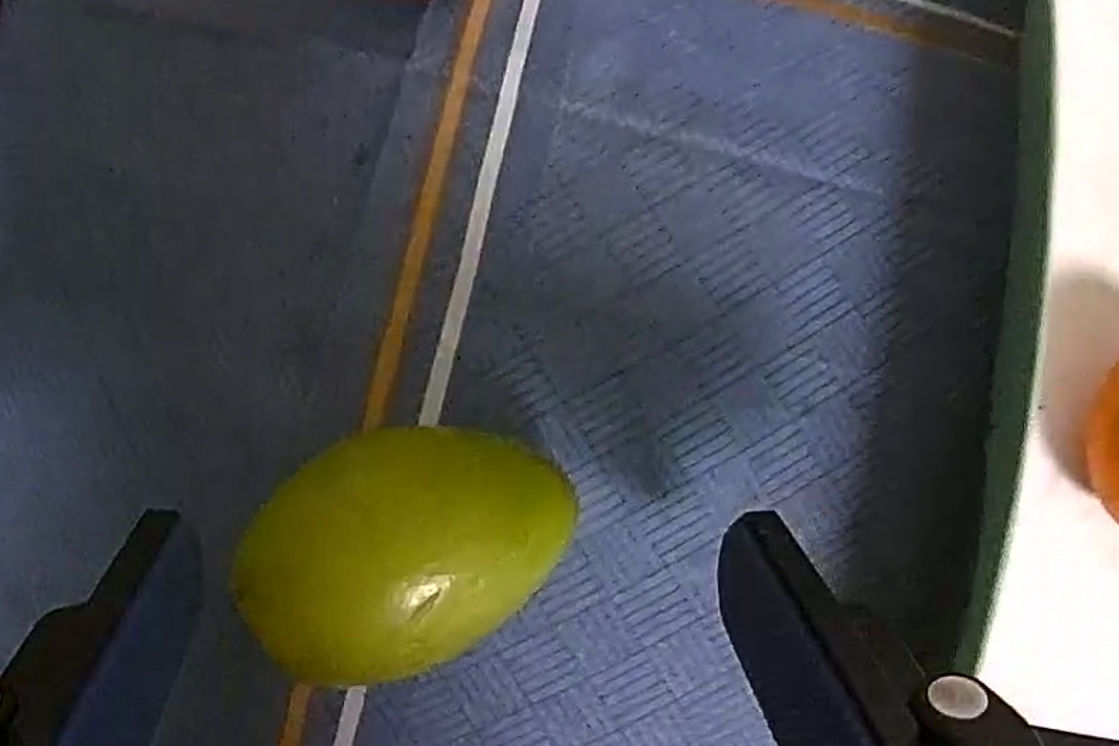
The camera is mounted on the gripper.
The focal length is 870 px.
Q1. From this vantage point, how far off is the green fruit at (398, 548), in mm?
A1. About 115 mm from the camera.

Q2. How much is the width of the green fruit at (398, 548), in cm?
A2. About 4.9 cm across.

